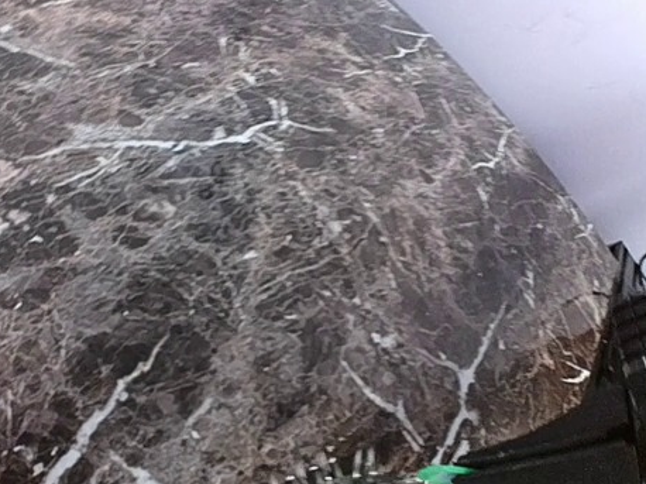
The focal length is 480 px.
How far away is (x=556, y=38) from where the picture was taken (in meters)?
0.599

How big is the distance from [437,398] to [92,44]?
1.063 feet

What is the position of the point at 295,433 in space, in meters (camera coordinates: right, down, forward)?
(-0.013, 0.092, 0.221)

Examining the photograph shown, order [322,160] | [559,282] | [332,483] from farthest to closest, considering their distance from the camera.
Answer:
1. [559,282]
2. [322,160]
3. [332,483]

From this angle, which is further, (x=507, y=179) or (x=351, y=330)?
(x=507, y=179)

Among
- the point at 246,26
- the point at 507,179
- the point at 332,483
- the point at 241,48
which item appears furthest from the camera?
the point at 507,179

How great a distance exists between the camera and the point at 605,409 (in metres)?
0.163

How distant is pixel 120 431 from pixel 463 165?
0.389 m

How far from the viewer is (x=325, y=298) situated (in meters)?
0.276

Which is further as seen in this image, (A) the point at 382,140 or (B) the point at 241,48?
(A) the point at 382,140

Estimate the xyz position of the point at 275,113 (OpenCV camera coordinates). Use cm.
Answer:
(-3.4, -9.4, 34.5)

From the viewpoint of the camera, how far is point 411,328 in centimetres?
30.1

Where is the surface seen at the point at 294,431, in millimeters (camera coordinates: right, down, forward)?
(-13, 91, 221)

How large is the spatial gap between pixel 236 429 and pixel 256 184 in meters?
0.150

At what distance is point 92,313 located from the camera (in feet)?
0.650

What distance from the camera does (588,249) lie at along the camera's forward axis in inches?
21.49

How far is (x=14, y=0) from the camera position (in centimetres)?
26.9

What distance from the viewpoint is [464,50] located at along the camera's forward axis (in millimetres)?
690

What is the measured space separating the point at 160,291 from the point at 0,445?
105 millimetres

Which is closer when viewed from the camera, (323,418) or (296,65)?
(323,418)

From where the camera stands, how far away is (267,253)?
0.271 m

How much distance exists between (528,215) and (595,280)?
12.9 centimetres

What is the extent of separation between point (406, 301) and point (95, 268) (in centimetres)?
19.3
